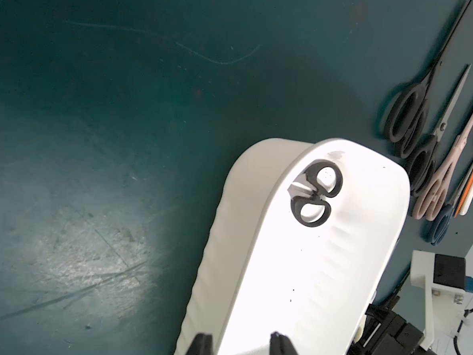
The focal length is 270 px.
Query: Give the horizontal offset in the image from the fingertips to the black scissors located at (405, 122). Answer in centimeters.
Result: Right 17 cm.
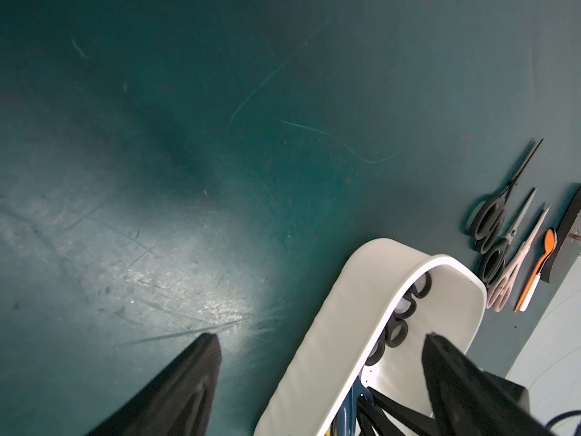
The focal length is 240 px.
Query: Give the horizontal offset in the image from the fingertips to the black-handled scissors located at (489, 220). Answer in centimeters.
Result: Right 22 cm.
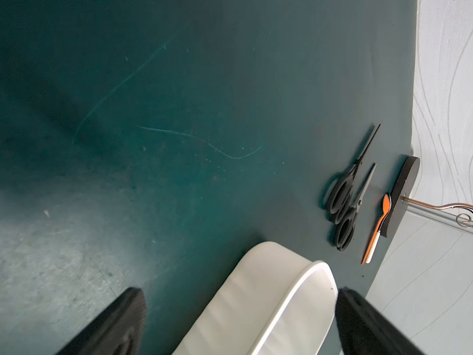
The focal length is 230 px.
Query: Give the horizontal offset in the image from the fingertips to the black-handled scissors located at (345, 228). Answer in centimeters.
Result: Right 18 cm.
